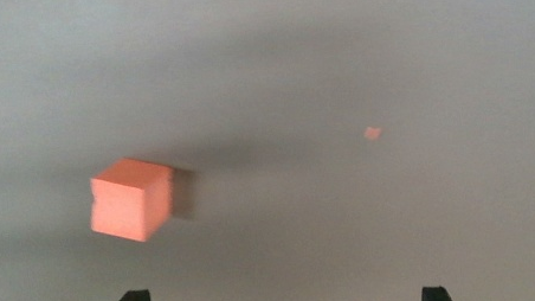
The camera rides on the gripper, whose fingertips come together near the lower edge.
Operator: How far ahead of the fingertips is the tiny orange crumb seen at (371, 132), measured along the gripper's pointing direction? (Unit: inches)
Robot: 12 inches
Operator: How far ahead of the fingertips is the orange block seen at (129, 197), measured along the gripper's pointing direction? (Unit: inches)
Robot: 12 inches
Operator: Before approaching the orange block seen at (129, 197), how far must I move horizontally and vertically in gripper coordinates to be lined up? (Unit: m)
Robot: 0.18 meters to the left; 0.05 meters down
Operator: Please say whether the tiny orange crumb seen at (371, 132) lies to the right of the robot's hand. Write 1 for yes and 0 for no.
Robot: 1
